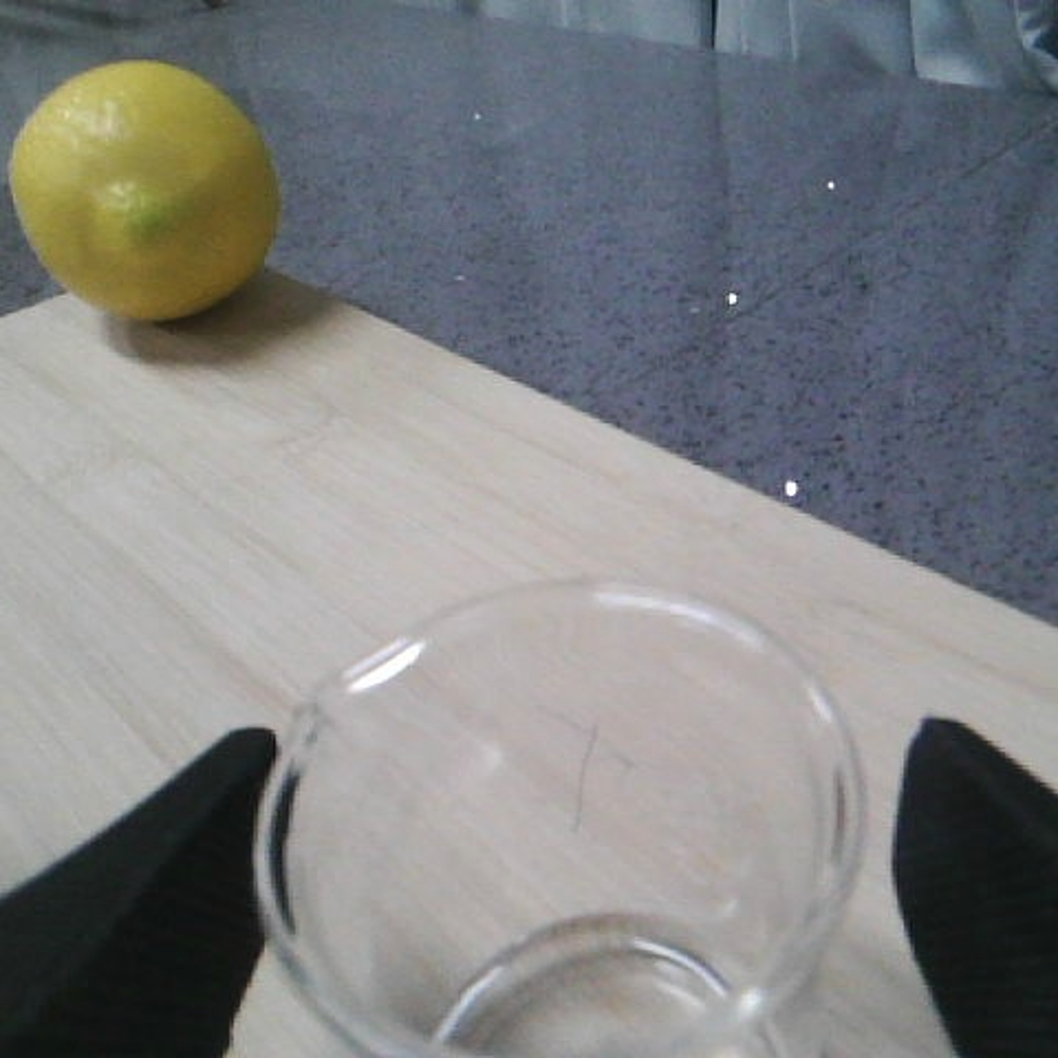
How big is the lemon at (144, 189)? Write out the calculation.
True size: about 6.2 cm
Endpoints: (32, 246), (259, 133)
Size in the image = sqrt((259 - 32)^2 + (246 - 133)^2) = 254 px
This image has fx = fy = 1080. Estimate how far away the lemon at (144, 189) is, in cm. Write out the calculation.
Distance from the camera = focal length * true size / size in the image = 1080 * 6.2 / 254 = 26.4 cm
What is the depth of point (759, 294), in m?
0.336
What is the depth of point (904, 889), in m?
0.116
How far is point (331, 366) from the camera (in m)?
0.277
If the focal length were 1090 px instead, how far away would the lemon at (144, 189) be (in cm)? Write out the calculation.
Distance from the camera = focal length * true size / size in the image = 1090 * 6.2 / 254 = 26.6 cm
